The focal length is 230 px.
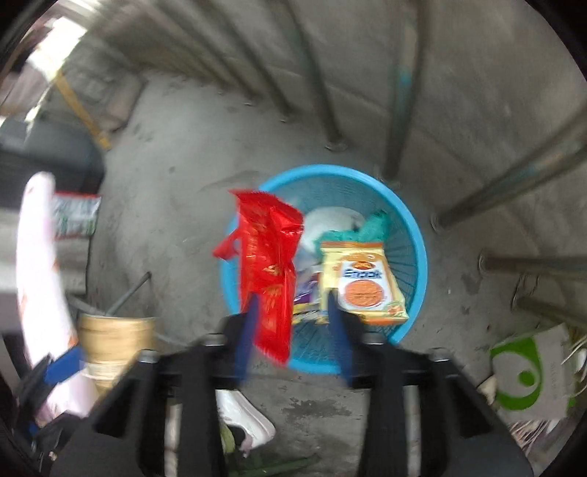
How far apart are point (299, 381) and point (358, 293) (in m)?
0.371

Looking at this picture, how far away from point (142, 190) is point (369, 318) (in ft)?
2.755

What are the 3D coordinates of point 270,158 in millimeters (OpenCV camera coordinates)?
(-51, -203, 522)

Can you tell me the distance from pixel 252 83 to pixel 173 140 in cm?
35.3

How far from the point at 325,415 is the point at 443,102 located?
705 millimetres

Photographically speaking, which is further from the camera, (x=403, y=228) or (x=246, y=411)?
(x=246, y=411)

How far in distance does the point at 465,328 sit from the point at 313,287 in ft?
1.245

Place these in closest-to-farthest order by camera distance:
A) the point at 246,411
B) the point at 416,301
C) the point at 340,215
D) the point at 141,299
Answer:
the point at 416,301 → the point at 340,215 → the point at 246,411 → the point at 141,299

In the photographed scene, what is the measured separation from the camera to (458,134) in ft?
0.978

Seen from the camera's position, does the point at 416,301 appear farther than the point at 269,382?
No

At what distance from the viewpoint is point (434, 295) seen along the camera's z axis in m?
0.383

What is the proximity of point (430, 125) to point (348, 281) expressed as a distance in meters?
0.364

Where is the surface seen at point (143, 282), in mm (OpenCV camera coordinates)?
(-489, 134, 623)

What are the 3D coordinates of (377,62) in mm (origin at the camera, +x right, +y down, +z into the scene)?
(151, -313, 280)

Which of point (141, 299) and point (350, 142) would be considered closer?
point (350, 142)

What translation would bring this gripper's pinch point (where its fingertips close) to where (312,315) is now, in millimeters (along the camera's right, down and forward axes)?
(22, 45, 112)

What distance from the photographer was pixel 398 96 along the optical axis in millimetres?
203

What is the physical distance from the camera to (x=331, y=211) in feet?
1.067

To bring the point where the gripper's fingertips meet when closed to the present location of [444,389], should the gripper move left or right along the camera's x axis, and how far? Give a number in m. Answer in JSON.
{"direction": "right", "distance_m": 0.042}

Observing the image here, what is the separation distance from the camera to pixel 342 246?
0.263 m

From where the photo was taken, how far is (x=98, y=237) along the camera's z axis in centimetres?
82.1

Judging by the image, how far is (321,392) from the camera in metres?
0.442

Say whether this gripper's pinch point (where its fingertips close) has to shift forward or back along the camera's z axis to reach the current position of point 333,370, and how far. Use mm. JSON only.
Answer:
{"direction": "forward", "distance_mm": 98}

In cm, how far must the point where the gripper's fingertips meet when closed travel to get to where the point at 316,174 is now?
17.6

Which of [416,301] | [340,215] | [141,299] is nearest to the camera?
[416,301]

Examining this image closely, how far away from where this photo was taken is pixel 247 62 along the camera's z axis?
1.087 ft

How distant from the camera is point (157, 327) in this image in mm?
621
